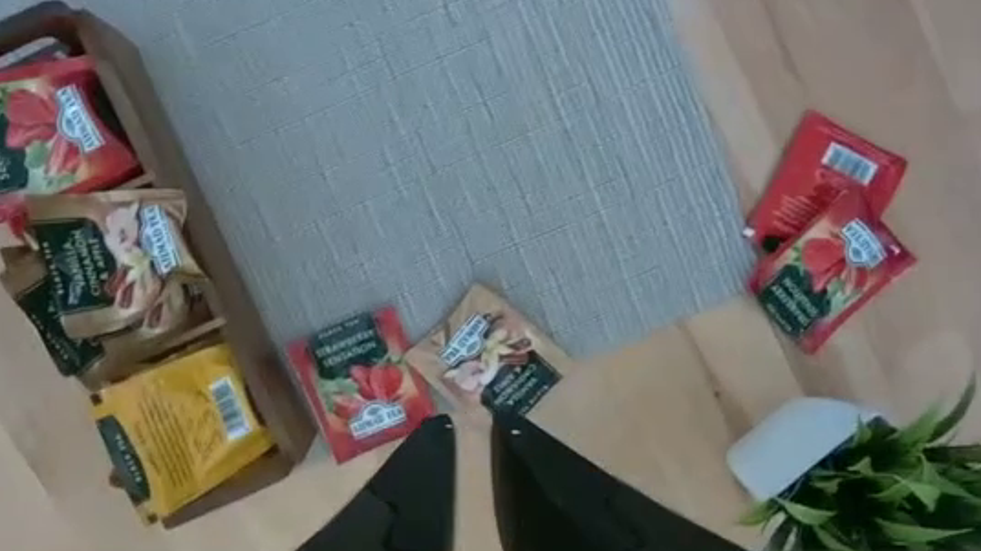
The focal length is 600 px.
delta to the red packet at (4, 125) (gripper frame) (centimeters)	left 19, up 5 and forward 18
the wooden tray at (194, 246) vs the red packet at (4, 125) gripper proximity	wooden tray
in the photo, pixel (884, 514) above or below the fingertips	below
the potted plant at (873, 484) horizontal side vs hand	right
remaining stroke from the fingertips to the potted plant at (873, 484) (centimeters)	11
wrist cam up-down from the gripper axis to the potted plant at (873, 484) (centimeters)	down 9
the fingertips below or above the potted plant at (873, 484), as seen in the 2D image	above
